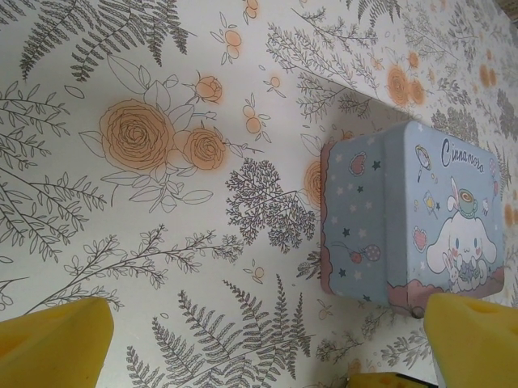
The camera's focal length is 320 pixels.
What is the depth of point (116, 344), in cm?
16.0
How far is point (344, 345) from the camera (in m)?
0.262
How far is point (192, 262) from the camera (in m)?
0.187
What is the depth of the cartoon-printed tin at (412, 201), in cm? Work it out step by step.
True size: about 12.3 cm
Edges: (412, 121), (412, 315)
Size in pixels = 315 - 121 = 194 px
Distance = focal length * true size / size in pixels = 320 * 12.3 / 194 = 20.3 cm
